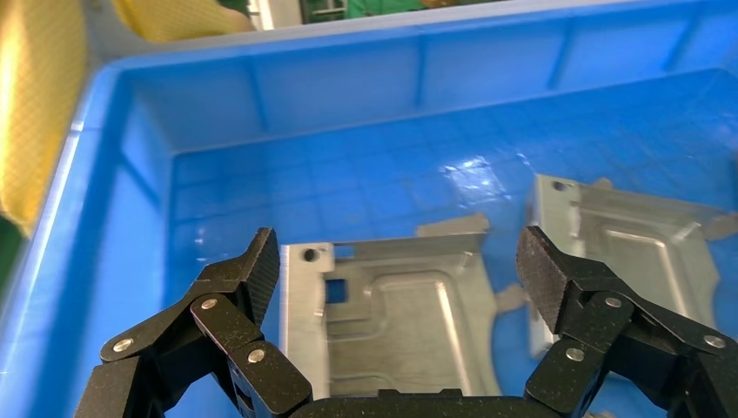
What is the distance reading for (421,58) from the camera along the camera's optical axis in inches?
10.33

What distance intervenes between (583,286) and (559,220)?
11.0 centimetres

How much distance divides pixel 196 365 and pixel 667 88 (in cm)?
40.6

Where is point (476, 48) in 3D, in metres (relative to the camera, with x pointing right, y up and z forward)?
(0.076, 0.118, 0.268)

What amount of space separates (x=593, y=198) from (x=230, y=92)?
9.38 inches

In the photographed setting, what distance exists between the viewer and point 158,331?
0.316ft

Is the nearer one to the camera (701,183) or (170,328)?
(170,328)

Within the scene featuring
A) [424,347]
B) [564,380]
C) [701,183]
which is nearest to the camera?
[564,380]

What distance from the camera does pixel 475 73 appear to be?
0.931 feet

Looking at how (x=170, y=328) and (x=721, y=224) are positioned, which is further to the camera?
(x=721, y=224)

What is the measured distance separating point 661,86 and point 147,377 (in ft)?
1.363

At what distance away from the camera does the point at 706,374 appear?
0.274ft

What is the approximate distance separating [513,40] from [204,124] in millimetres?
226

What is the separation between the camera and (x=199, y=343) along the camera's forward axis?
102 millimetres

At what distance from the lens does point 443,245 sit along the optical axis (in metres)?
0.214

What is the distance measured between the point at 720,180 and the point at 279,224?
0.307 m

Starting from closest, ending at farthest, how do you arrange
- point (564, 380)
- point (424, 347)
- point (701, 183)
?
1. point (564, 380)
2. point (424, 347)
3. point (701, 183)

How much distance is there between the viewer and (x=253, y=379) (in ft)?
0.260

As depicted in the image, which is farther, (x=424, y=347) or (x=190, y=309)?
(x=424, y=347)

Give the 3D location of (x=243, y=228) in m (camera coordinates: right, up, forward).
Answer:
(-0.079, -0.009, 0.237)

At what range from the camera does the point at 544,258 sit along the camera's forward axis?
5.30 inches

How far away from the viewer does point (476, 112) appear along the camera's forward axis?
0.999ft

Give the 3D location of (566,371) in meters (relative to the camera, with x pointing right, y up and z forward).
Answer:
(0.041, -0.033, 0.078)
